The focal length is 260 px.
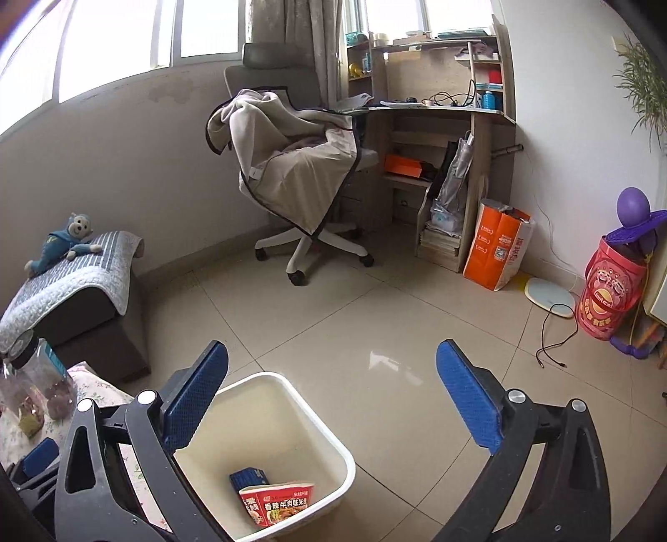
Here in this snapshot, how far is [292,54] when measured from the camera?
97.4cm

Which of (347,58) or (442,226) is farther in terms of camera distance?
(347,58)

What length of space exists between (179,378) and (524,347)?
3.012ft

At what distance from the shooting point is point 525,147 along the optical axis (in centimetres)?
79.9

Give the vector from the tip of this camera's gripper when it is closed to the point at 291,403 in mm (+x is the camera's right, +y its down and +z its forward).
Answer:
(-67, 165, 227)

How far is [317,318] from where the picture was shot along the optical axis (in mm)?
872

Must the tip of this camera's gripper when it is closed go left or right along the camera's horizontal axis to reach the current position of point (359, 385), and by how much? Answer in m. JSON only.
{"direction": "right", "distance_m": 0.068}

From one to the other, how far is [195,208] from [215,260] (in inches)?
11.93

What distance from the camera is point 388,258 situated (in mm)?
1197

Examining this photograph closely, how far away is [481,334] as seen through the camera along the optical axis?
0.741 m

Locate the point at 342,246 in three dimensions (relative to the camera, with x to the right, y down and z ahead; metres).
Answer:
(0.040, -0.117, 1.138)

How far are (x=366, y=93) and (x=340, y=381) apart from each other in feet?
5.149

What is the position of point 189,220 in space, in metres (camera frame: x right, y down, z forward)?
(-0.713, -0.259, 1.116)

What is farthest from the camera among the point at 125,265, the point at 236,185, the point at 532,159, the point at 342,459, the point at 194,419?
the point at 236,185

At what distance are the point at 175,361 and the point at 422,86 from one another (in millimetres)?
1748

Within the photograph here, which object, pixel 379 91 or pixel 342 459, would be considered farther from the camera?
pixel 379 91

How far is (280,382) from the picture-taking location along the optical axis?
0.351 meters

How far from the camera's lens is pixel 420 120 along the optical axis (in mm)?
1176

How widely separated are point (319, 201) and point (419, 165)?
702mm

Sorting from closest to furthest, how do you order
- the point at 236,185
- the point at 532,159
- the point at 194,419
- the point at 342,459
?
the point at 194,419 < the point at 342,459 < the point at 532,159 < the point at 236,185

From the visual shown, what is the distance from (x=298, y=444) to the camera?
17.04 inches

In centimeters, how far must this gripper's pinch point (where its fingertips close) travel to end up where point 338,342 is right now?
66.5

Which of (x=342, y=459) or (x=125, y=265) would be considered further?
(x=125, y=265)

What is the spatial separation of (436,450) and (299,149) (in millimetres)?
963

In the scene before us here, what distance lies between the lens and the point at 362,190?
1.331m

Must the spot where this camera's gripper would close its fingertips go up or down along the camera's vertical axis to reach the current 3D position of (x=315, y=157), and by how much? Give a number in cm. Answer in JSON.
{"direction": "up", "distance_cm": 40.9}

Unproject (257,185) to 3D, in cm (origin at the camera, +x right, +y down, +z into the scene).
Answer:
(-24.5, -28.0, 76.8)
